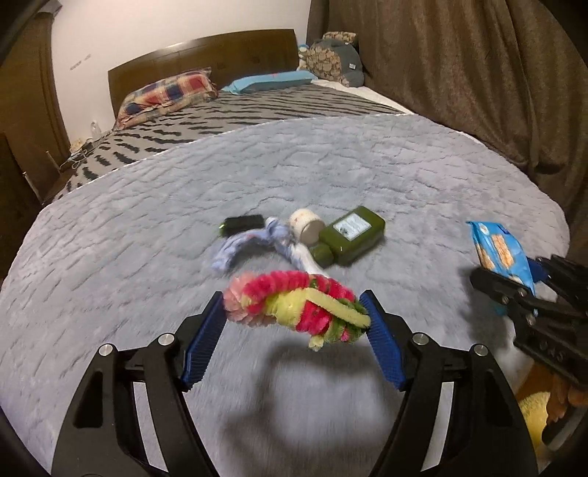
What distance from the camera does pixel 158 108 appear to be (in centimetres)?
96.5

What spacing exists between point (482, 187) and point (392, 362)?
43.9 centimetres

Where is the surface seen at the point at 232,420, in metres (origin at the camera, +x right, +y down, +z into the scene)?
(-0.044, 0.130, 0.116)

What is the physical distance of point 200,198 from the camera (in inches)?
12.34

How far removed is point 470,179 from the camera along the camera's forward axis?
340 millimetres

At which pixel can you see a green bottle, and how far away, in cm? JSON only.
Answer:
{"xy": [349, 233], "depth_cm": 21.1}

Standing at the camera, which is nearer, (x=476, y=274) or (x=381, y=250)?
(x=476, y=274)

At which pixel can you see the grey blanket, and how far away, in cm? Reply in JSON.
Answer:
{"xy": [331, 176], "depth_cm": 33.3}

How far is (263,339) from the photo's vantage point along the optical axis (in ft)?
0.543

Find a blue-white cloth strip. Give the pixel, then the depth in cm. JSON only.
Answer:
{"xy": [279, 233], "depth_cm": 21.1}

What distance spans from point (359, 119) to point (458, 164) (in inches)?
13.12

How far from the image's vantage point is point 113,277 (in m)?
0.208

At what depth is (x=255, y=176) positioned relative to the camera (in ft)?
1.129

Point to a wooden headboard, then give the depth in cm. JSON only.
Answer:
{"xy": [206, 55], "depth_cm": 112.6}

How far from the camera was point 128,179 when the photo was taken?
15.64 inches

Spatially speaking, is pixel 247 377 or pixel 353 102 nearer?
pixel 247 377

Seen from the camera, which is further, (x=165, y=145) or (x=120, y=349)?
(x=165, y=145)

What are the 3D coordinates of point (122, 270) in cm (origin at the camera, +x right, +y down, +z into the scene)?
(-21.1, 4.2, 21.7)

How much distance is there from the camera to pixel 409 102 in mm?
838

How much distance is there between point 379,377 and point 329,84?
1573mm

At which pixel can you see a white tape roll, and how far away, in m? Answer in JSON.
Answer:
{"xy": [307, 226], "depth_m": 0.218}

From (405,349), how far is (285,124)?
569mm
